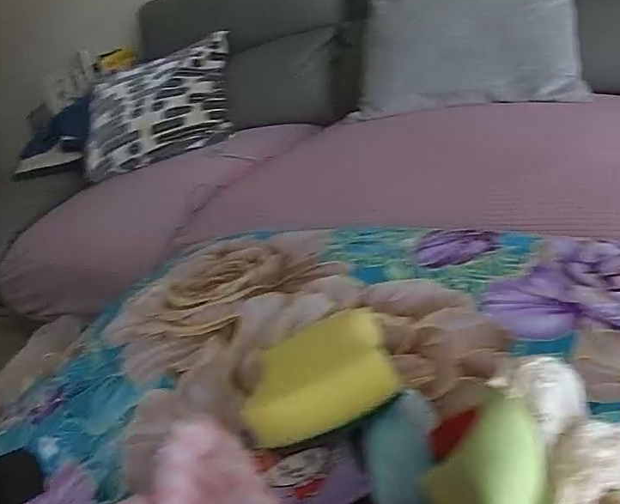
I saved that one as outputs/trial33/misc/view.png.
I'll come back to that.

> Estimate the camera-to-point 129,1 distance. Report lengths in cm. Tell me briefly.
178.4 cm from the camera.
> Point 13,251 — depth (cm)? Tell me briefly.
Around 124.0 cm.
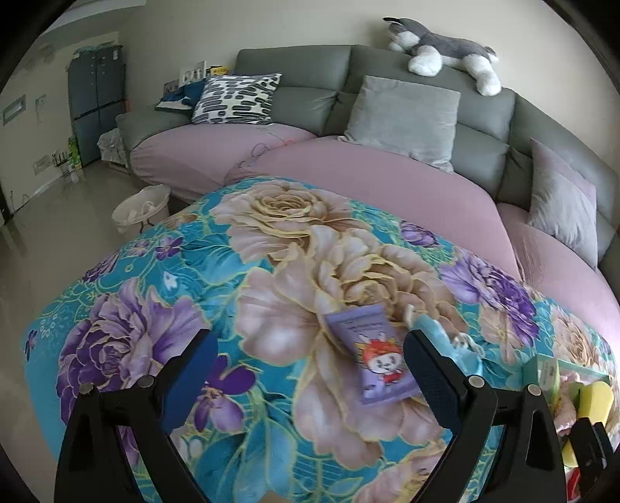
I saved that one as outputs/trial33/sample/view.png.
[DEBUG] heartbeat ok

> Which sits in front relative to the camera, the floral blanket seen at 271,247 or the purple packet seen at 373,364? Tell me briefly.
The purple packet is nearer the lens.
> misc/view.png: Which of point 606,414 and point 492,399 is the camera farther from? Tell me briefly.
Farther: point 606,414
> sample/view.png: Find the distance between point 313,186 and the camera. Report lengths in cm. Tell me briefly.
I'd estimate 45.2 cm.
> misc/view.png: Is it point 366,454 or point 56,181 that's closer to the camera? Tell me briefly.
Point 366,454, I think.
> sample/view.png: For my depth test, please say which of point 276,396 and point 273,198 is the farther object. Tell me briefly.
Point 273,198, I'd say.
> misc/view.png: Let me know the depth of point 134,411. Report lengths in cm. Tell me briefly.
I'd estimate 36.5 cm.
